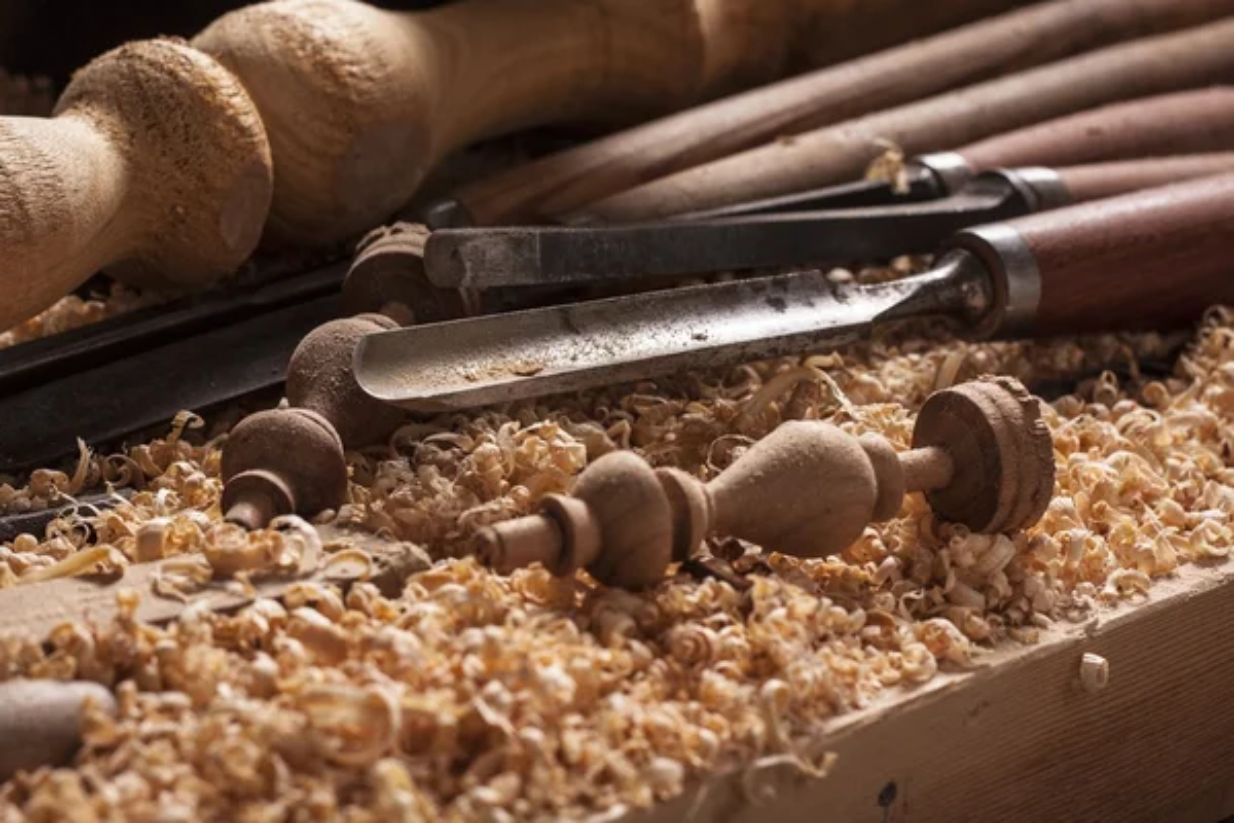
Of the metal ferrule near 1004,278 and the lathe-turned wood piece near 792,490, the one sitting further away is the metal ferrule.
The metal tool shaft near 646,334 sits 507 millimeters from the camera.
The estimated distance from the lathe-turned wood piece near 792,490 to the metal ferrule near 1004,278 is 129 millimeters.
